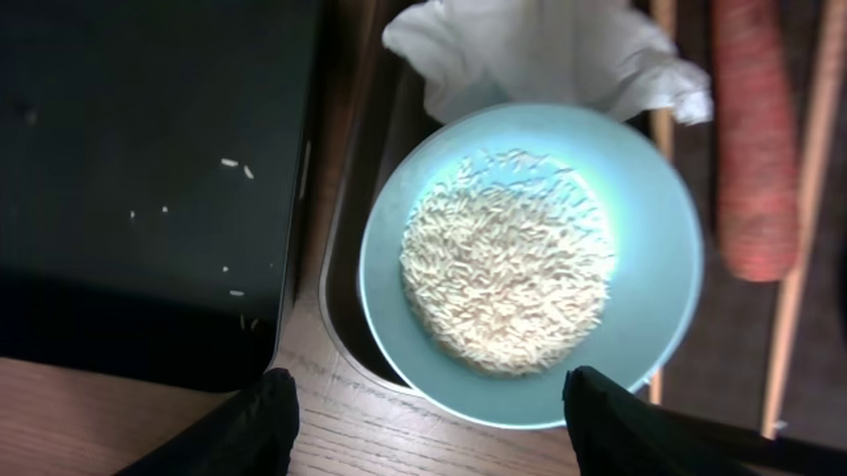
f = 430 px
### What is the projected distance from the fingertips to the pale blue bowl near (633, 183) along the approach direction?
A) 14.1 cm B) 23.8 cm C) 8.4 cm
C) 8.4 cm

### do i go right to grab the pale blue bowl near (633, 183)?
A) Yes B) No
A) Yes

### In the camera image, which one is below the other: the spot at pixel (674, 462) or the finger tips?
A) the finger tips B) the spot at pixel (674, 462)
B) the spot at pixel (674, 462)

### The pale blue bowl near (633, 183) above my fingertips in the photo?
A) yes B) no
A) yes

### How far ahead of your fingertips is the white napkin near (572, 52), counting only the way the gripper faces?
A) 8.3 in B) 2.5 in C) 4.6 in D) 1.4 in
C) 4.6 in

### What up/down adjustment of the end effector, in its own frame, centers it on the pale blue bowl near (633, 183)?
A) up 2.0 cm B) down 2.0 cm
A) up 2.0 cm

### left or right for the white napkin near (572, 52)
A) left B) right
B) right

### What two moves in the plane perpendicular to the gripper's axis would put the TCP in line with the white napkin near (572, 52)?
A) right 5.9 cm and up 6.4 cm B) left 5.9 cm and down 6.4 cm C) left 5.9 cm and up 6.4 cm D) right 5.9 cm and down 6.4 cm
A) right 5.9 cm and up 6.4 cm

